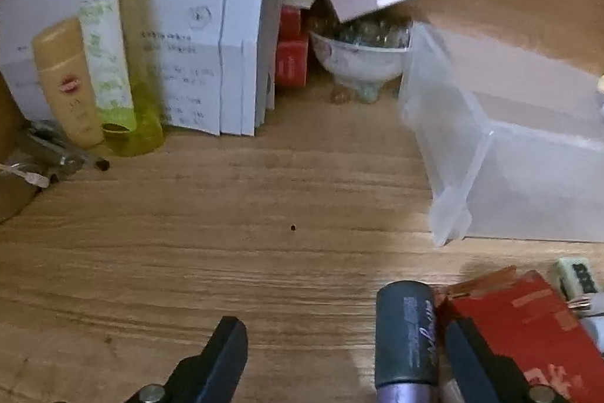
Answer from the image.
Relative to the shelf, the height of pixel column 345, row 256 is 0.000 m.
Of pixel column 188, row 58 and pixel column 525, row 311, pixel column 188, row 58 is higher.
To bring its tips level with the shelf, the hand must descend 0.029 m.
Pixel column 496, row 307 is 0.030 m above the shelf.
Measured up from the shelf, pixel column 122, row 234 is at 0.000 m.
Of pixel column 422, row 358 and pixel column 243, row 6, pixel column 243, row 6 is higher.
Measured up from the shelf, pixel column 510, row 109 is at 0.017 m.
